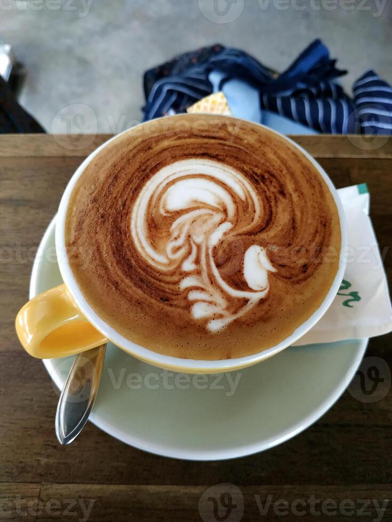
Give the 3D distance separating the spot at (x=37, y=395) and the white saucer located at (x=208, y=410). Best guess: 0.081m.
How much distance separates the camera from the metal spoon located at (x=79, y=394)? Estimated at 0.256m.
Can you tell how far the spot at (x=37, y=395) is from the camera? Its depth is about 0.274m.
From the camera's point of view, is the white saucer located at (x=208, y=410) more than 0.5m away? Return a boolean. false
